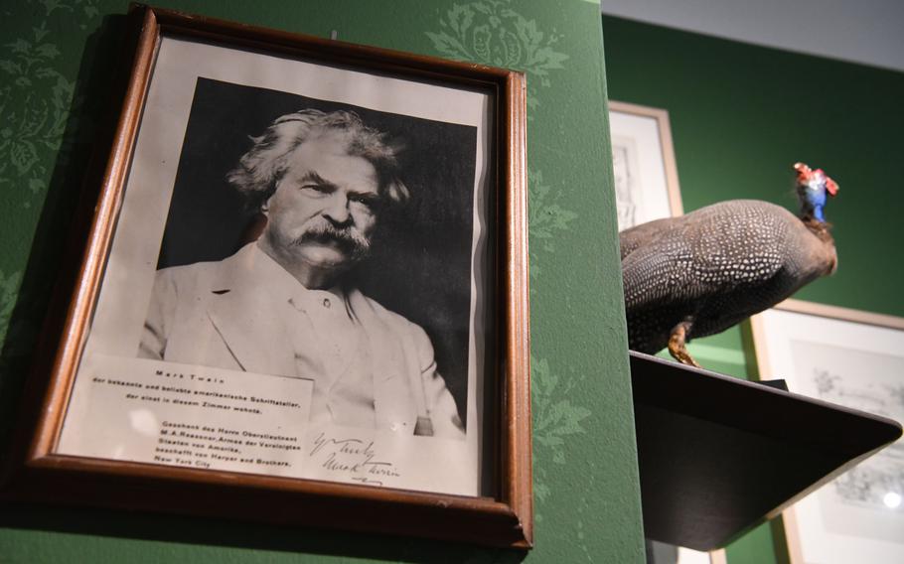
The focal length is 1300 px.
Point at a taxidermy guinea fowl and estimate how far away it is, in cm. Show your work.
Pixel: (722, 264)
Endpoints: (627, 312), (837, 189)
Size in pixels = sqrt((837 - 627)**2 + (312 - 189)**2) = 243 px
True size ~ 43.0 cm
Depth = focal length * true size / size in pixels = 1300 * 43.0 / 243 = 230.0 cm
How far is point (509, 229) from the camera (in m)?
1.920
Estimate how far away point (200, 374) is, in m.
1.750
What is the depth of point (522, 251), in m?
1.916
